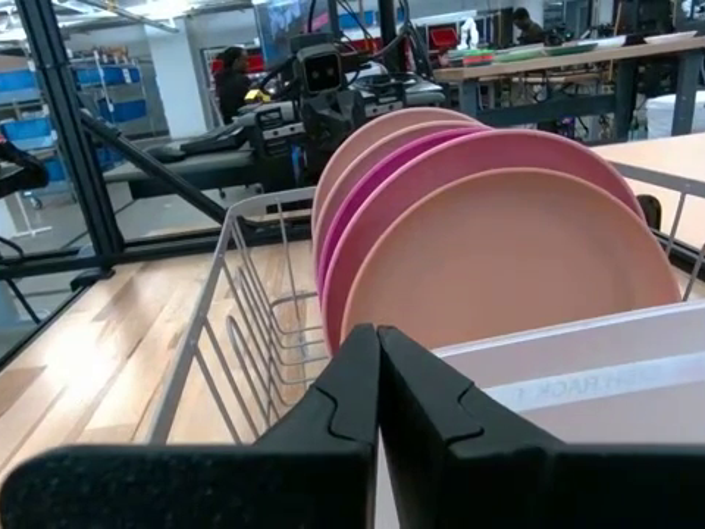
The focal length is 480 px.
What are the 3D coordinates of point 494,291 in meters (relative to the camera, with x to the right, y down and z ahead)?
(0.078, 0.015, 0.267)

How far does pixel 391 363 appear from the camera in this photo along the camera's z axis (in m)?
0.09

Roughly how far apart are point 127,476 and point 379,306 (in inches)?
8.90

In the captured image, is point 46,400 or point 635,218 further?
point 46,400

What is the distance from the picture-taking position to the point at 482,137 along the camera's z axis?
0.26m

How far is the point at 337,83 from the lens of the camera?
0.57 metres

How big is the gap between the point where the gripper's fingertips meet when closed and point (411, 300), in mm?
154

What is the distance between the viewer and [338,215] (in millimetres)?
287

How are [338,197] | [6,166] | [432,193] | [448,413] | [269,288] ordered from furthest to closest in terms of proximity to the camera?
[6,166]
[269,288]
[338,197]
[432,193]
[448,413]

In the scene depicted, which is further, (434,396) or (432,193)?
(432,193)

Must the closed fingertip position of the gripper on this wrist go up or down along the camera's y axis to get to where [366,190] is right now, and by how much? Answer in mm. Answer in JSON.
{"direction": "up", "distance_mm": 64}

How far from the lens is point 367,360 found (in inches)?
3.31

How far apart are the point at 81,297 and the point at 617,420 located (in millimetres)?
668

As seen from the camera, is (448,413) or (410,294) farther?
(410,294)

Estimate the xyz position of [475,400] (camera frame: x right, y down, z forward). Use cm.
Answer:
(1.8, 2.0, 7.0)

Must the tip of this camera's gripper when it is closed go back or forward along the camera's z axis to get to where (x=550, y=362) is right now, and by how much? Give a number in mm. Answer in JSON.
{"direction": "forward", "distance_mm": 62}

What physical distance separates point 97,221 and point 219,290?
0.902 ft

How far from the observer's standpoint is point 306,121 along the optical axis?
553 millimetres

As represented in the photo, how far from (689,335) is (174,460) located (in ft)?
0.64

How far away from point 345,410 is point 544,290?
0.760 feet

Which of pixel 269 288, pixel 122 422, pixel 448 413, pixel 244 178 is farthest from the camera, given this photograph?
pixel 244 178

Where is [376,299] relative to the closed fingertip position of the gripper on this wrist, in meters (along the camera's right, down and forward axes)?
(0.007, -0.001, 0.148)

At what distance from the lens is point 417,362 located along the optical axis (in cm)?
8.4

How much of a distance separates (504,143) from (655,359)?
0.448ft

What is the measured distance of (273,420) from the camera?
0.35m

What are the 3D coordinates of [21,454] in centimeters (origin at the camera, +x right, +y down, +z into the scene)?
(-26.4, 15.1, 36.2)

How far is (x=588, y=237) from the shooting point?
10.58 inches
